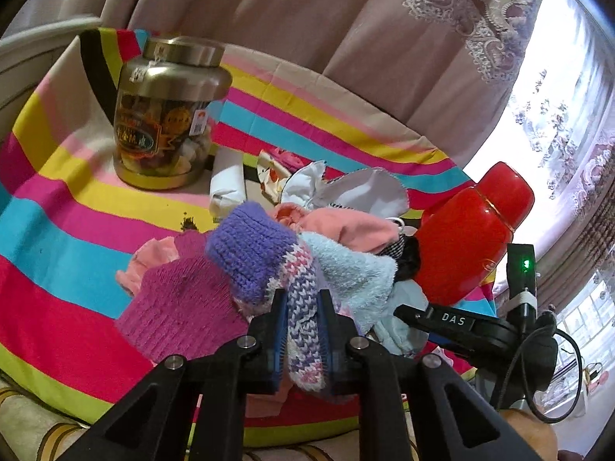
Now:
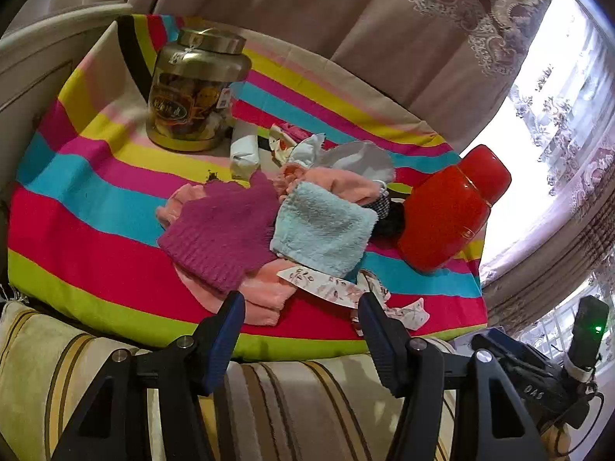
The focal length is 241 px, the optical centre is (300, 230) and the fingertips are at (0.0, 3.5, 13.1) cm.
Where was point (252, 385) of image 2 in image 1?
out of view
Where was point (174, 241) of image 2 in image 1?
[135, 327]
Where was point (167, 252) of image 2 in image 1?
[128, 342]
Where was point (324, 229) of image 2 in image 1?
[333, 291]
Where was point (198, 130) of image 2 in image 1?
[170, 163]
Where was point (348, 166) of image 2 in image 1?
[355, 199]
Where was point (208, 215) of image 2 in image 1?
[177, 287]
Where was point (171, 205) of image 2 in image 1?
[133, 269]
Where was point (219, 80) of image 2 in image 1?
[192, 99]
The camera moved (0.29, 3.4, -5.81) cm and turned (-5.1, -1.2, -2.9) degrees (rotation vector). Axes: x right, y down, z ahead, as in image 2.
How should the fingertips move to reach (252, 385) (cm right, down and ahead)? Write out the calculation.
Match in image 1: out of view, so can't triangulate
Estimated depth ≈ 12.7 cm
Right of the camera ≈ -3.1 cm
Down from the camera ≈ 9.7 cm
Offset = (right, down, depth) - fingertips = (-3.1, 9.7, 12.7) - (0.0, 3.5, 13.1) = (-3.1, 6.2, -0.4) cm
Is that point where the fingertips would close? no
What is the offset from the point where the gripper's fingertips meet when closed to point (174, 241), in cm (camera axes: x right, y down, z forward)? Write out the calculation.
Match in image 1: (135, 327)
Lens distortion: too large to triangulate
Estimated depth ≈ 17.6 cm
Right of the camera ≈ -10.2 cm
Down from the camera ≈ 0.9 cm
Offset = (right, down, depth) - fingertips = (-10.2, 0.9, 17.6) - (0.0, 3.5, 13.1) = (-10.2, -2.6, 4.5) cm
Is that point where the fingertips would close? no
